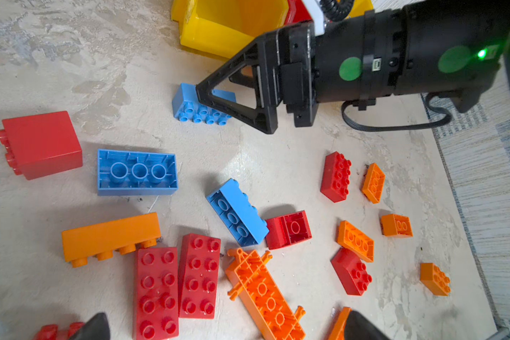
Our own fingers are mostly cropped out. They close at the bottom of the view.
Work out how far the gripper fingertips are from the blue brick seen at column 229, row 202. -> about 13.5 cm
